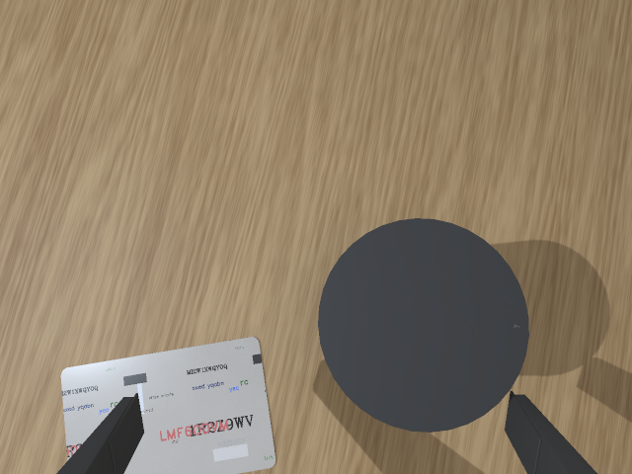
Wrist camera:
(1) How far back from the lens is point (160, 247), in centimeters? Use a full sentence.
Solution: Measured from the camera, point (160, 247) is 20.6 centimeters away.
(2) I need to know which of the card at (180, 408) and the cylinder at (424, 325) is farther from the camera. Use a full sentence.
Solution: From the camera's viewpoint, the farther of the card at (180, 408) and the cylinder at (424, 325) is the card.
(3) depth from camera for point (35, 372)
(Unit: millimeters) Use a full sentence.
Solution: The distance between the lens and point (35, 372) is 198 millimeters.
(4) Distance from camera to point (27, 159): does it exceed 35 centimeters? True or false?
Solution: False
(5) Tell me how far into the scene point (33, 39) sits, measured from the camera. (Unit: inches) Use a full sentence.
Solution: The estimated depth of point (33, 39) from the camera is 8.7 inches.
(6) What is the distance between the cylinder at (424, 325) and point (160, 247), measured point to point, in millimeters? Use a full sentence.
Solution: Point (160, 247) lies at a distance from the cylinder at (424, 325) of about 135 millimeters.
